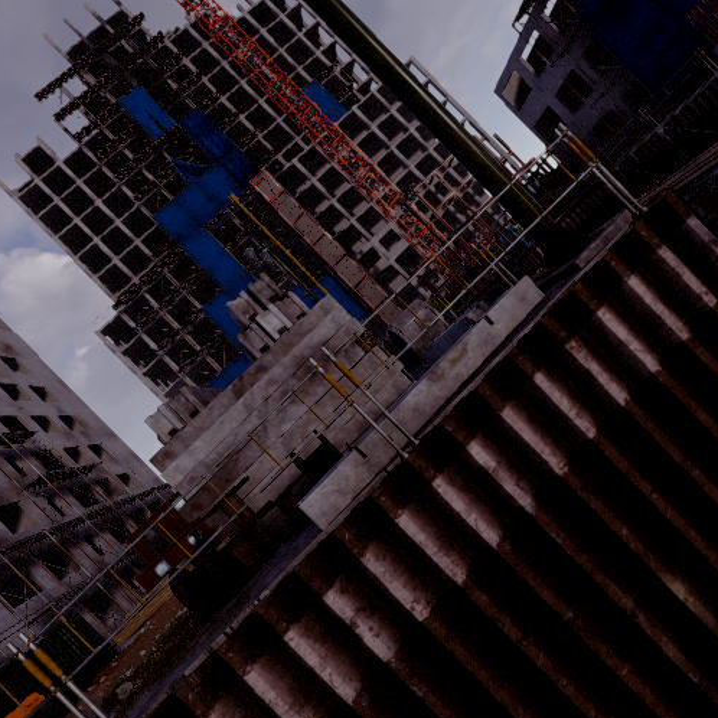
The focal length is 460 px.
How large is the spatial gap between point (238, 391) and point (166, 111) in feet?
261

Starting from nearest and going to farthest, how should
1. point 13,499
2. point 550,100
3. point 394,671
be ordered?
point 394,671 → point 13,499 → point 550,100

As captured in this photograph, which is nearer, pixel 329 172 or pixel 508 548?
pixel 508 548

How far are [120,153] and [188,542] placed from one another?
63913 mm

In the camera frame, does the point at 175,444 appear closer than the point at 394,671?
No

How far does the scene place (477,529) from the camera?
14.6ft

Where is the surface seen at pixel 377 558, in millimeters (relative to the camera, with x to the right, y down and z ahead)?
(186, 1952, 4408)

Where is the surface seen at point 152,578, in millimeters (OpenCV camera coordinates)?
(-13720, 14728, 30984)

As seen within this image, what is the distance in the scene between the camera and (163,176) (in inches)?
2777

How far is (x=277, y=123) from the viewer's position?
7329 cm

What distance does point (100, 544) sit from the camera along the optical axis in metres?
34.7

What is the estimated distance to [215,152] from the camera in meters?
70.1

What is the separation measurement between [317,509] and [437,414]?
1668mm

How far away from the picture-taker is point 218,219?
6625 centimetres

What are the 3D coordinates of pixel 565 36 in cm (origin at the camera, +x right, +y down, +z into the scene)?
(1448, -2234, 3238)

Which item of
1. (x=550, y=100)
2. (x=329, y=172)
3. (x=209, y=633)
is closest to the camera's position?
(x=209, y=633)

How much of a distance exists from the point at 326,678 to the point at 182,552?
31031 millimetres

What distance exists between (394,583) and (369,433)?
1.62 m

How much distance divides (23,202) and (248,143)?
3383cm

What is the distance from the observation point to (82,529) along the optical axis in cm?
3443

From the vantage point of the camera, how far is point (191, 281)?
64.8m

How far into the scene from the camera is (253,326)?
25.9 feet

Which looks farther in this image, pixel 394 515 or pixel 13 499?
pixel 13 499
